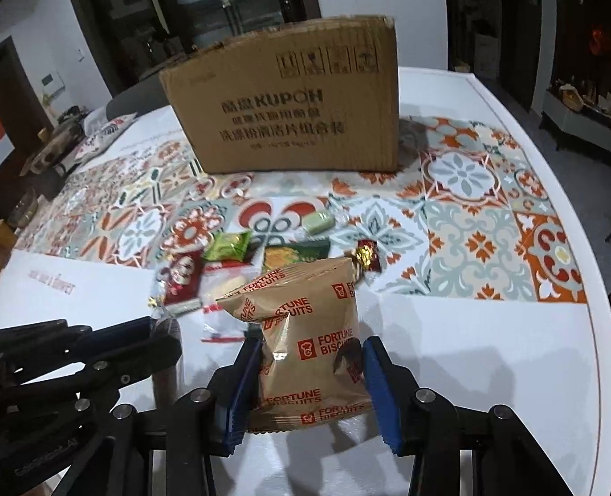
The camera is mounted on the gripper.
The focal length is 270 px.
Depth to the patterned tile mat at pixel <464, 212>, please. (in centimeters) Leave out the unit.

21.8

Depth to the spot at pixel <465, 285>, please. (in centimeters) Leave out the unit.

17.7

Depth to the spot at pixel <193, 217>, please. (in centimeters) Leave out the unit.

29.0

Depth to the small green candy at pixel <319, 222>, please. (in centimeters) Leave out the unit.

23.0

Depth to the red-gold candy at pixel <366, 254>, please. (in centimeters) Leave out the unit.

19.6

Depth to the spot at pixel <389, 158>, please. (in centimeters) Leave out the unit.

25.0

